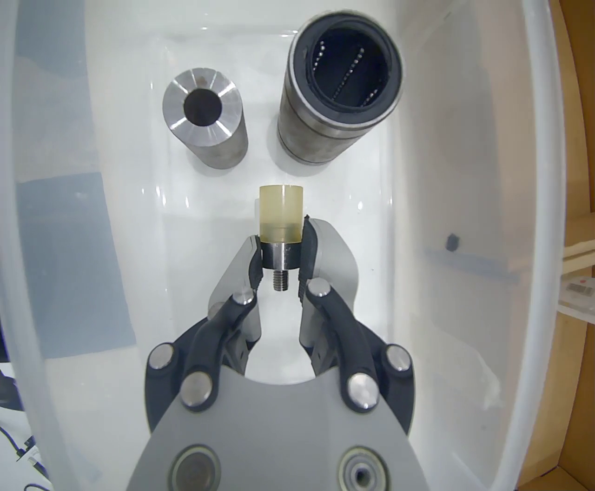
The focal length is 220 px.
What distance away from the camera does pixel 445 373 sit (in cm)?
14.3

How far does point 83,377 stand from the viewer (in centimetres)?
16.0

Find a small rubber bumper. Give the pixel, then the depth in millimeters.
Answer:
[281, 213], 116 millimeters

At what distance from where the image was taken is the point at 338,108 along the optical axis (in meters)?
0.09

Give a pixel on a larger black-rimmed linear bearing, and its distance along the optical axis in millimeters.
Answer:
(342, 84), 119 millimeters

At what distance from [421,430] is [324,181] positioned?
0.23m

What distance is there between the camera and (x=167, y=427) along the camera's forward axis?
4.9cm

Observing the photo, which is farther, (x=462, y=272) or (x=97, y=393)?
(x=97, y=393)

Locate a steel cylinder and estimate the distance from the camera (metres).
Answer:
(203,123), 0.110 metres

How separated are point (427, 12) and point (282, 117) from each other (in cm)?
10.8

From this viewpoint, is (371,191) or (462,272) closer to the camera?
(462,272)

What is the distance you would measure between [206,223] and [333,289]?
0.349 ft

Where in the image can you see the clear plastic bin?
(469, 195)

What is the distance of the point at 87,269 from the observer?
15.1 cm

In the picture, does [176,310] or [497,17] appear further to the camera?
[176,310]

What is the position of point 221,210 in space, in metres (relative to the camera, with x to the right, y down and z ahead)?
(-0.048, -0.018, 0.156)

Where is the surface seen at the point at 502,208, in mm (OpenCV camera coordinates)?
(99, -13, 95)

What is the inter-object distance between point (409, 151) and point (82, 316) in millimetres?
267

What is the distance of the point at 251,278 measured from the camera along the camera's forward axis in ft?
0.33

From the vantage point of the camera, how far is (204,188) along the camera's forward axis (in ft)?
0.50

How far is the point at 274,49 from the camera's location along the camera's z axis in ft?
0.49
